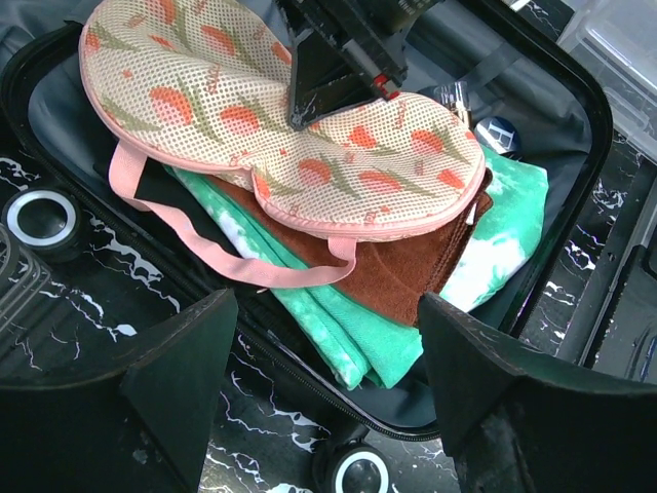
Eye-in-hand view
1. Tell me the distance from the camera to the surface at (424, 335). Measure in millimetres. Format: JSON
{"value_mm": 141}
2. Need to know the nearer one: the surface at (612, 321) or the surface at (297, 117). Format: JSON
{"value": "surface at (297, 117)"}
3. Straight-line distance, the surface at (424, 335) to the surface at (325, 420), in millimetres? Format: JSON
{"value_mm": 261}
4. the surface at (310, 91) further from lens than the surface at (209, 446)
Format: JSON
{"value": false}
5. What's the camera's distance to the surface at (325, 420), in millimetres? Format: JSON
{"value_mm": 366}
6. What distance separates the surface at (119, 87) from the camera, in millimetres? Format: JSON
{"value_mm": 260}
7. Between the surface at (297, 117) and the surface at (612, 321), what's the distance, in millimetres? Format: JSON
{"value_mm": 443}
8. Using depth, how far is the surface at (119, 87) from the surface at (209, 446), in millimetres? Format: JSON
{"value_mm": 287}
